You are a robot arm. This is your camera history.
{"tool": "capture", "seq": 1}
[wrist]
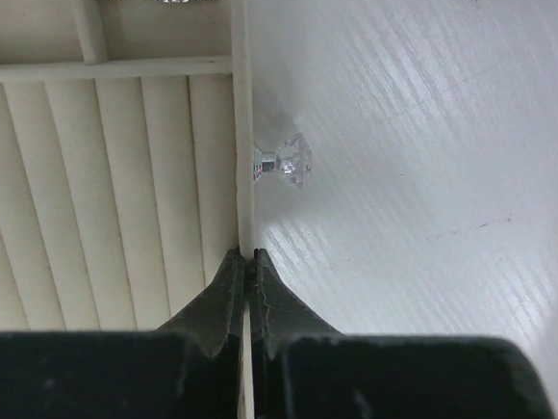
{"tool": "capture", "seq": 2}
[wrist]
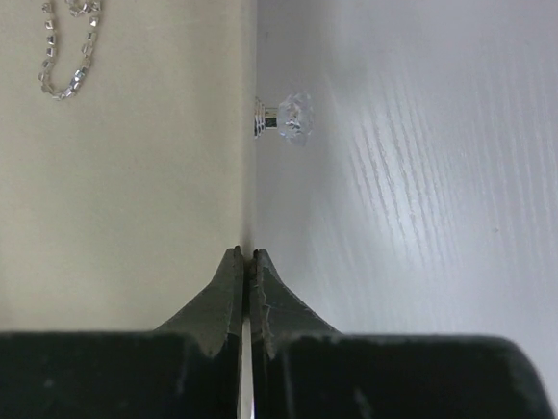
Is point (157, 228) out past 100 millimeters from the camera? yes
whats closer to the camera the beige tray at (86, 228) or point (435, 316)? the beige tray at (86, 228)
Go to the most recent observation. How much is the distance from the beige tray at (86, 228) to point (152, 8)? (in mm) 89 millimeters
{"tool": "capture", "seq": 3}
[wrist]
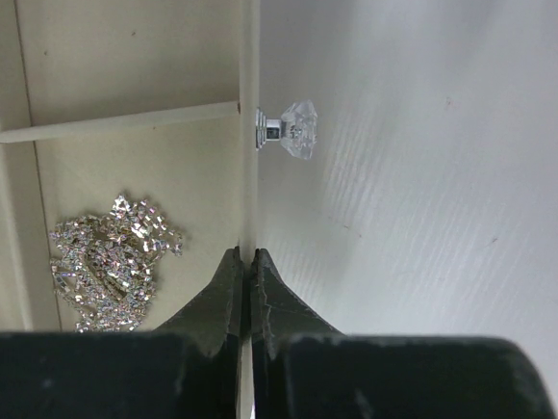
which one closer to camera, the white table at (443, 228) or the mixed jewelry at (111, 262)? the mixed jewelry
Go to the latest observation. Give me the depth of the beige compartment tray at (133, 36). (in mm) 134 millimeters
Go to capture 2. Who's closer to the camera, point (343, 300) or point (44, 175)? point (44, 175)
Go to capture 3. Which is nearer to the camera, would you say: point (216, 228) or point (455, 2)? point (216, 228)
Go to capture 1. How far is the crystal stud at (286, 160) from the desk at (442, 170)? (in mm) 56 millimeters
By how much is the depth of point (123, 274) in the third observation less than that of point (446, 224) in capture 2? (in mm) 33 millimeters
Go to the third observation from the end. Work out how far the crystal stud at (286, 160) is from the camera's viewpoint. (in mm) 151 millimeters
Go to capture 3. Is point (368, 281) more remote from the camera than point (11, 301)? yes
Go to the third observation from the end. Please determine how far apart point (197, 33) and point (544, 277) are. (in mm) 159 millimeters
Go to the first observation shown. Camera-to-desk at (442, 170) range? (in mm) 152 millimeters
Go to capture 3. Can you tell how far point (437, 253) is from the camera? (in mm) 226 millimeters
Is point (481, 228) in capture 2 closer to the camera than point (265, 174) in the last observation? yes
